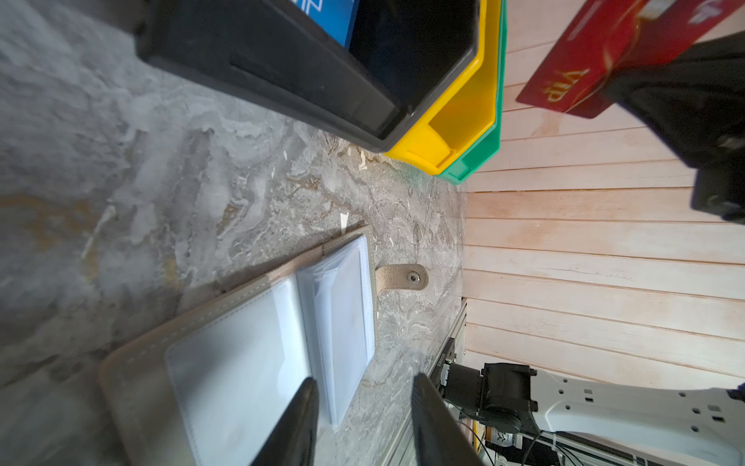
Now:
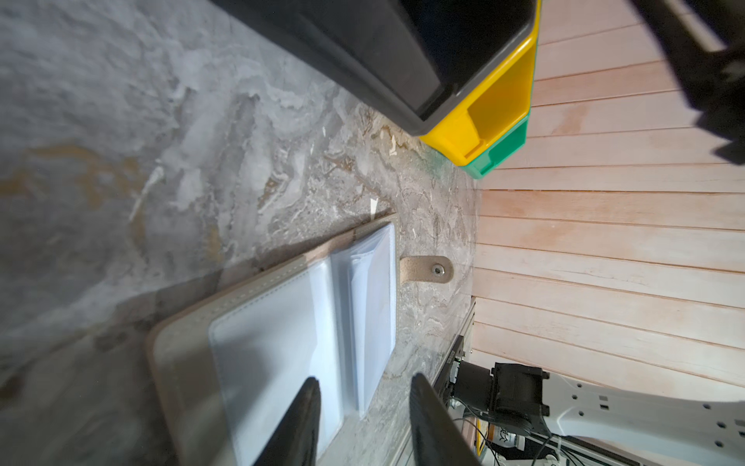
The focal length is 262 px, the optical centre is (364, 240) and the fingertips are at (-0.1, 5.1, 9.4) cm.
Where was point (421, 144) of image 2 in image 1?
[394, 155]
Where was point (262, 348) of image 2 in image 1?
[224, 366]
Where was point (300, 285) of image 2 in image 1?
[263, 303]
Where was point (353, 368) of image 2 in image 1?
[323, 381]
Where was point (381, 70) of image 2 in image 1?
[329, 101]
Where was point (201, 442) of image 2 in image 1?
[161, 461]
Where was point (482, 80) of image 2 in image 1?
[436, 99]
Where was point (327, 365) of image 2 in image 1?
[296, 378]
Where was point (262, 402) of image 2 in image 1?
[225, 418]
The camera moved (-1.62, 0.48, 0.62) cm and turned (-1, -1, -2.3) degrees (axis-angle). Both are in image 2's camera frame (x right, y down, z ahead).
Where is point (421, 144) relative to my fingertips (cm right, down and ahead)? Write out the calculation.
Match in image 1: (394, 155)
Lens distortion: small
Corrected for the turn = (394, 155) rotated by (1, 1, 2.3) degrees = (402, 151)
Disparity in x = 402 - 421 = -19 px
Pixels from centre = 402 - 364 = 38 px
Depth = (focal length * move right - pixels from centre * move ahead) / disparity = (262 * (-1.62) - 38 * 0.62) / (-19) = (-424.44 - 23.56) / (-19) = -448 / (-19) = 23.6 cm
Right of the camera ~ 5.2 cm
Down from the camera ~ -8.1 cm
Offset = (right, down, depth) - fingertips = (5.2, -8.1, 23.6) - (-0.1, 5.1, 9.4) = (5.3, -13.2, 14.2) cm
Between the fingers? no
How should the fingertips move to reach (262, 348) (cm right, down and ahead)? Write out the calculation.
Match in image 1: (224, 366)
Lens distortion: small
Corrected for the turn = (224, 366) rotated by (1, 1, 2.3) degrees = (226, 354)
Disparity in x = 226 - 262 = -36 px
Pixels from centre = 226 - 364 = -138 px
Depth = (focal length * move right - pixels from centre * move ahead) / disparity = (262 * (-1.62) - (-138) * 0.62) / (-36) = (-424.44 - (-85.56)) / (-36) = -338.88 / (-36) = 9.4 cm
Right of the camera ~ -3.7 cm
Down from the camera ~ 3.6 cm
Offset = (right, down, depth) - fingertips = (-3.7, 3.6, 9.4) - (-0.1, 5.1, 9.4) = (-3.6, -1.5, 0.0) cm
Between the fingers? maybe
